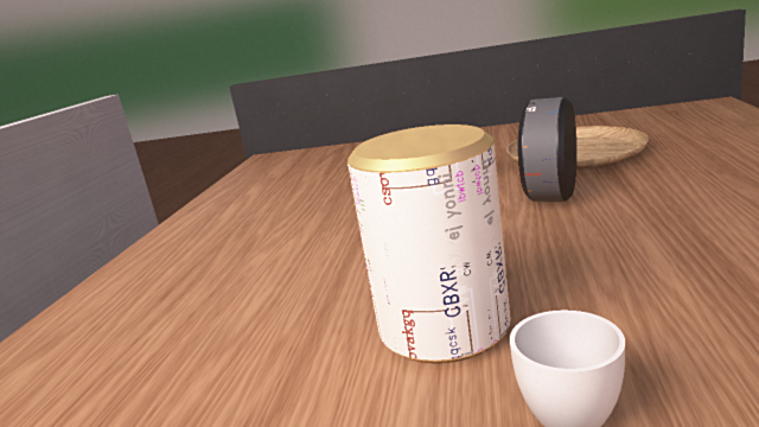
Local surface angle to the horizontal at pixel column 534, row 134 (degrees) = 57°
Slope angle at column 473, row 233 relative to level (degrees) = 90°
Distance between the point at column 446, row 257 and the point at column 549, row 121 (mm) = 217 millimeters
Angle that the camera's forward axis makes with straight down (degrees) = 71°
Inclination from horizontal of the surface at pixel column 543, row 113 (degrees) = 31°
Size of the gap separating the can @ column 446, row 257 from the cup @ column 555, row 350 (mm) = 33 millimeters
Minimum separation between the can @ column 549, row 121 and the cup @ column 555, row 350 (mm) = 205 millimeters
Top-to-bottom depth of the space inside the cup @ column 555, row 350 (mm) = 30 millimeters
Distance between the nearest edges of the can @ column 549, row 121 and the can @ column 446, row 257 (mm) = 135 millimeters
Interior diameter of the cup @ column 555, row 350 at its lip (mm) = 41 millimeters
